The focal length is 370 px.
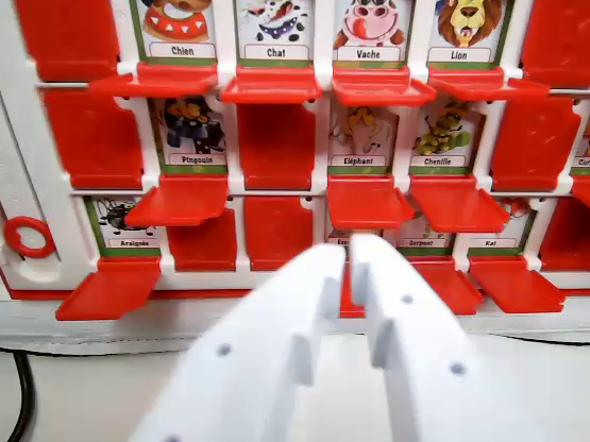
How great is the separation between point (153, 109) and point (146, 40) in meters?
0.022

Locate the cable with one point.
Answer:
(27, 398)

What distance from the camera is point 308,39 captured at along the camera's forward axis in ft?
0.400

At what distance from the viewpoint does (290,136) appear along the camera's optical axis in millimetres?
132

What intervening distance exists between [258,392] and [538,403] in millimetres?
181

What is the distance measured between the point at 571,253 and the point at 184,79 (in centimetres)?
17.3

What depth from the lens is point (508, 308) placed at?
0.457 feet

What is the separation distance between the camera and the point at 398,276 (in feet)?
0.265

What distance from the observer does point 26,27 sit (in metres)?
0.113

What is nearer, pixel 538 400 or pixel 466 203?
pixel 466 203

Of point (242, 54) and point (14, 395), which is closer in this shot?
point (242, 54)

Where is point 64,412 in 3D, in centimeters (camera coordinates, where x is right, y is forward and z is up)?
(-10.5, 17.3, -8.7)

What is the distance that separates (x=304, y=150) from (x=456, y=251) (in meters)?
0.082

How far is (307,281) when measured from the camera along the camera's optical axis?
3.19 inches

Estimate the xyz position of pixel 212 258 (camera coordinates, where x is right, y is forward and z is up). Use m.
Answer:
(-0.035, 0.159, -0.016)

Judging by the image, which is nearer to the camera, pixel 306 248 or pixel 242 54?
pixel 242 54

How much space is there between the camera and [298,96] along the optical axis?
9.8cm

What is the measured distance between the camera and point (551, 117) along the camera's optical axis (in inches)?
5.03
